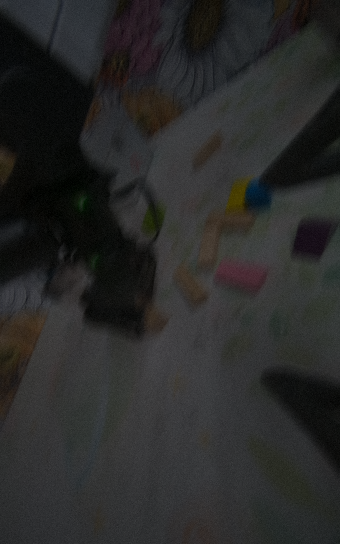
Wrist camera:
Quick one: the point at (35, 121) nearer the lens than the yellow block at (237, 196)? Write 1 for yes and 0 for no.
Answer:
1
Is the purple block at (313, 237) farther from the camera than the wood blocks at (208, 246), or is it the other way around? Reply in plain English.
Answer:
Of the purple block at (313, 237) and the wood blocks at (208, 246), the one with the larger depth is the wood blocks.
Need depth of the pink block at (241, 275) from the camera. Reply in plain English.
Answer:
The range from the camera to the pink block at (241, 275) is 0.255 m.
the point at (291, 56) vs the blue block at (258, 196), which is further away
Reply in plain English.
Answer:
Ranking the point at (291, 56) and the blue block at (258, 196) by depth, the farther comes out as the point at (291, 56).
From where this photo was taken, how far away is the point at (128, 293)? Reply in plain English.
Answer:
The distance between the lens and the point at (128, 293) is 0.212 m.
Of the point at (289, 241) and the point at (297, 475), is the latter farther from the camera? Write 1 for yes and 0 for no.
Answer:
0
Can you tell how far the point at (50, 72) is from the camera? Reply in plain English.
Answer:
The point at (50, 72) sits 0.122 m from the camera.
